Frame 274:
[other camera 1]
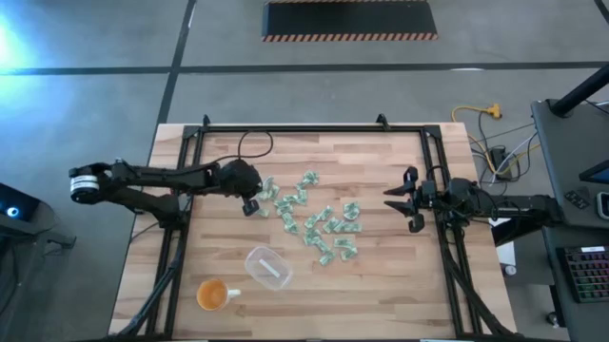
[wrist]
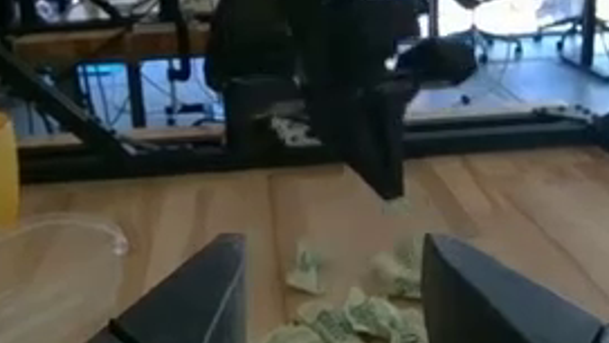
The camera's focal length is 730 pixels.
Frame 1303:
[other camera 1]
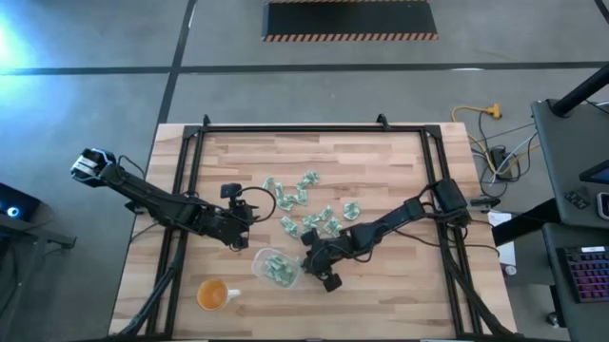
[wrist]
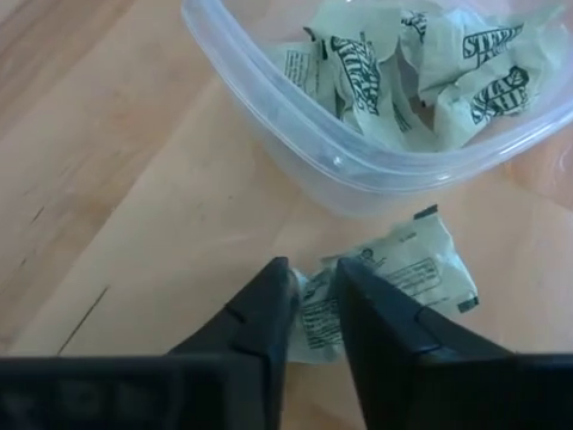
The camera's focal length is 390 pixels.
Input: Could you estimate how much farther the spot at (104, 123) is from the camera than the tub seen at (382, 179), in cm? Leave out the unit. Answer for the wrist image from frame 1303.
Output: 3.4
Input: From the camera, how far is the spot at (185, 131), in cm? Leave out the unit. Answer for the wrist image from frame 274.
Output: 82.6
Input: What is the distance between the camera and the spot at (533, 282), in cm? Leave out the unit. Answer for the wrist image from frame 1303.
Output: 12.0
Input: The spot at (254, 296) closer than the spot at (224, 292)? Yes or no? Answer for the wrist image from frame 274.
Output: No.
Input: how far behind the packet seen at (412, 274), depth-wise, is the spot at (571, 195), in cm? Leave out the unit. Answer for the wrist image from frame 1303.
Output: 3.7
